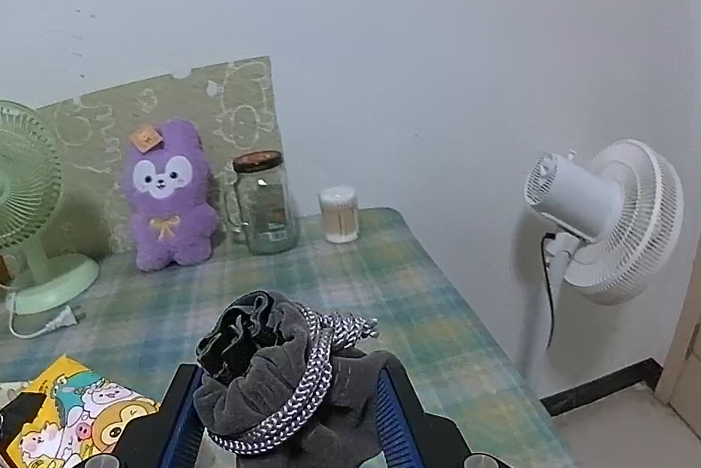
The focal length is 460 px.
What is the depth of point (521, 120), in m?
0.744
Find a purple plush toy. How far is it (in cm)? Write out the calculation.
Location: (166, 182)
Opposite edges: (159, 145), (183, 264)
Apparent size = √((183 − 159)² + (264 − 145)²) = 121 px
True size ≈ 18.6 cm
Depth = focal length × true size ÷ apparent size = 460 × 18.6 ÷ 121 = 70.7 cm
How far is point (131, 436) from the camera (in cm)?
8.7
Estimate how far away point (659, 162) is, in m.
0.546
